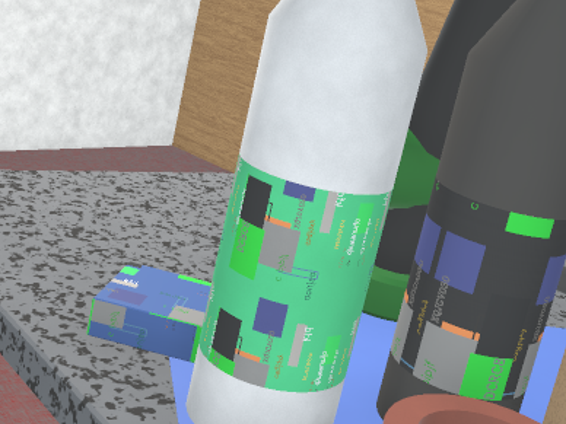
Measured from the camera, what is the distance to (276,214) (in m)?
0.493

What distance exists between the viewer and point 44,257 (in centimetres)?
73.3

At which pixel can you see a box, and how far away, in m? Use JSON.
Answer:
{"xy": [150, 311], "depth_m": 0.614}

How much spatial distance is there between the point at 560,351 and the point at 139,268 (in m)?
0.351

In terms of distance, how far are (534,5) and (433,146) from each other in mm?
216

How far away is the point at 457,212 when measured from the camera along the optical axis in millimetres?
544

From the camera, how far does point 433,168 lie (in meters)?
0.731

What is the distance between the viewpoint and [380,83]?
0.473 m

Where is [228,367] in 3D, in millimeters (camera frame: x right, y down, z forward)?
(-30, 85, 522)

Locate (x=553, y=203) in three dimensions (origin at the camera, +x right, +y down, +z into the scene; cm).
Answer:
(15.3, -0.5, 52.9)

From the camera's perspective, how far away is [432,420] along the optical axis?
1.691 feet

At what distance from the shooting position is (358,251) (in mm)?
506

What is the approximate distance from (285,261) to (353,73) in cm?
10.5

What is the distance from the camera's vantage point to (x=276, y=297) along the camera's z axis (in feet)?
1.650

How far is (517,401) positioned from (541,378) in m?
0.147

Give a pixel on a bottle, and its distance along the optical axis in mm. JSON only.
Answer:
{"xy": [311, 188], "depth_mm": 485}
